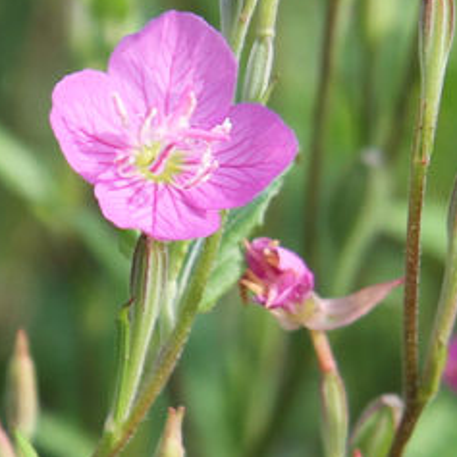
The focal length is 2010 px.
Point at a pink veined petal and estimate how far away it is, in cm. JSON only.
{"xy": [176, 68], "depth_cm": 12.8}
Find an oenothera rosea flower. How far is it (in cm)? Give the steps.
Position in the image: (168, 132)
Opposite edges: (72, 74), (261, 189)
Size in the image = √((261 - 72)² + (189 - 74)²) = 221 px
Actual size ≈ 1.4 cm
Distance = focal length × actual size / size in the image = 2010 × 1.4 / 221 = 12.7 cm
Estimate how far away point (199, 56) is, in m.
0.126
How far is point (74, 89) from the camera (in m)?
0.127
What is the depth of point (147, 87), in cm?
13.1
